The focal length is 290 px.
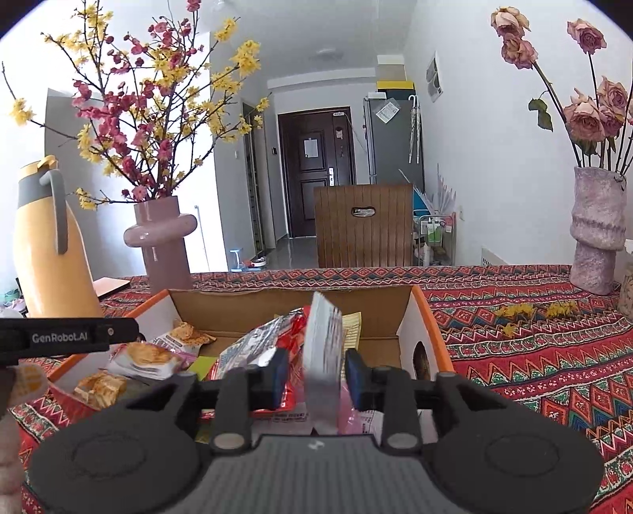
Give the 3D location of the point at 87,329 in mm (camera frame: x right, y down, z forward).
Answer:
(-121, 23, 120)

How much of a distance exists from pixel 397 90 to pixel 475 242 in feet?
6.718

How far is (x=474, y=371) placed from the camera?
26.4 cm

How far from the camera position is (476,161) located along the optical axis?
1300 mm

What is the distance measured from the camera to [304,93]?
150.30 inches

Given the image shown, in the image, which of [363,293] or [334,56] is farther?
[334,56]

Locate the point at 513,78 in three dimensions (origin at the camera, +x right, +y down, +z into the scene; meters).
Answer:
(0.749, -0.789, 0.716)

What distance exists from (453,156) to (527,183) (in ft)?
3.221

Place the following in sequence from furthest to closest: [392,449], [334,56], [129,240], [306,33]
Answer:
[334,56]
[306,33]
[129,240]
[392,449]

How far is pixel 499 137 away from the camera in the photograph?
0.976 meters

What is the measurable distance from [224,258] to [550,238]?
8.814 ft

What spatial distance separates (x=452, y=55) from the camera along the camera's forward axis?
1224mm

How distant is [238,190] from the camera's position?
3.067 meters

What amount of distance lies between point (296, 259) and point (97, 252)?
259.4 centimetres

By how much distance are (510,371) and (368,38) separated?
140.23 inches

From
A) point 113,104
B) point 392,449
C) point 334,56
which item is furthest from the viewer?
point 334,56

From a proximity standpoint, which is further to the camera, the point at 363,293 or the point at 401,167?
the point at 401,167

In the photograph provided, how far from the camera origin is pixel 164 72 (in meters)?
0.285

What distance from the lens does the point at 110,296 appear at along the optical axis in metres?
0.582

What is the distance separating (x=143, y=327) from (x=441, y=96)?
2.217m

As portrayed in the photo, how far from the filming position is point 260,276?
0.615m

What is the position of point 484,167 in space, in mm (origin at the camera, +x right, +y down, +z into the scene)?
(837, -594, 1218)
